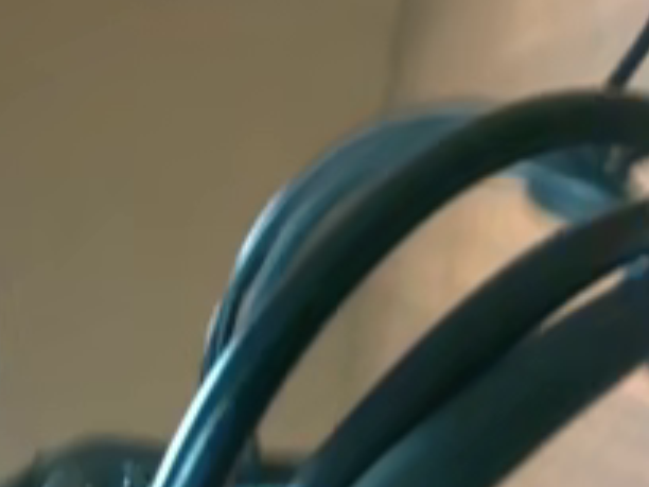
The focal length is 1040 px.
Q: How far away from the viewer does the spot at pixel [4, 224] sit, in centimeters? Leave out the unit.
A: 96.3
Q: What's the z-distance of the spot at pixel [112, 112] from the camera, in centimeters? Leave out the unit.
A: 97.5
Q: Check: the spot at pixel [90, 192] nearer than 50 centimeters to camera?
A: No
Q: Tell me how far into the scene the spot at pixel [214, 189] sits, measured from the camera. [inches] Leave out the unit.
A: 39.1
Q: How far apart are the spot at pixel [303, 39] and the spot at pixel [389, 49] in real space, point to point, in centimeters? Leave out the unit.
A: 8.2
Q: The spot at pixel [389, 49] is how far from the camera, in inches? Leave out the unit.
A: 39.7
